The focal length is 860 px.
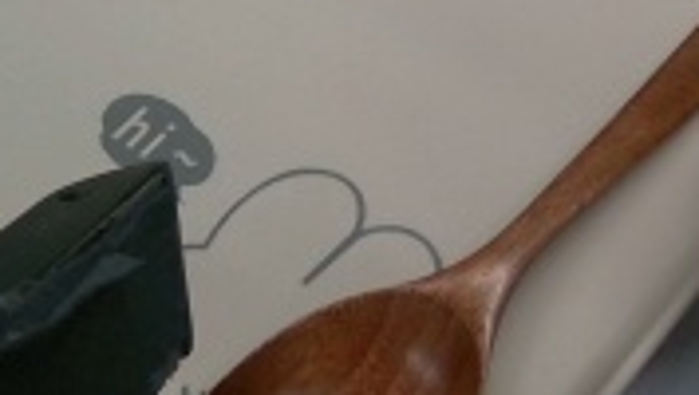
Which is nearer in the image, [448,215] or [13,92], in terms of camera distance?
[448,215]

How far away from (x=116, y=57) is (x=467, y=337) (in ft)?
0.380

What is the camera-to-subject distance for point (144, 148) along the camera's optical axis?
0.672ft

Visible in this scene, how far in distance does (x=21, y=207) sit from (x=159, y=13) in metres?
0.059

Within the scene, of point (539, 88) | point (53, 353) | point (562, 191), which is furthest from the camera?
point (539, 88)

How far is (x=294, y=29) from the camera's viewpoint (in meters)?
0.219

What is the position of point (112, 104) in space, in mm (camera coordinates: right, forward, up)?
(-54, 213, 22)

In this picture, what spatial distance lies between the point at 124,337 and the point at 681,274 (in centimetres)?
12.3

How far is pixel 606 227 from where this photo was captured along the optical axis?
17.9 centimetres

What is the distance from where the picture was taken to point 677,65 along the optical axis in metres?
0.192

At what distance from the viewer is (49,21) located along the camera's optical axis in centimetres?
22.9

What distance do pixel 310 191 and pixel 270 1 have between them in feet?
0.193

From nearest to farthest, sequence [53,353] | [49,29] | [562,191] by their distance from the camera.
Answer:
[53,353] → [562,191] → [49,29]

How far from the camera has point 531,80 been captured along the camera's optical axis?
0.662 ft

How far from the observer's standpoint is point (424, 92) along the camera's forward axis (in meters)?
0.204

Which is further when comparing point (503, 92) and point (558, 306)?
point (503, 92)

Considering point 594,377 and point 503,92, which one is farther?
point 503,92

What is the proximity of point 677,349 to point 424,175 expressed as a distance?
6.6 centimetres

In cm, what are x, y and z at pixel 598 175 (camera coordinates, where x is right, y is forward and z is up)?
(5.3, 17.6, 0.4)

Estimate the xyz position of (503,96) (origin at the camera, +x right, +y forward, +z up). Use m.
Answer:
(0.037, 0.201, 0.024)

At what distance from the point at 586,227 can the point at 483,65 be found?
50 mm

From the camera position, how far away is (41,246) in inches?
3.06

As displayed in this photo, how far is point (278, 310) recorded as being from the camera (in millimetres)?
180
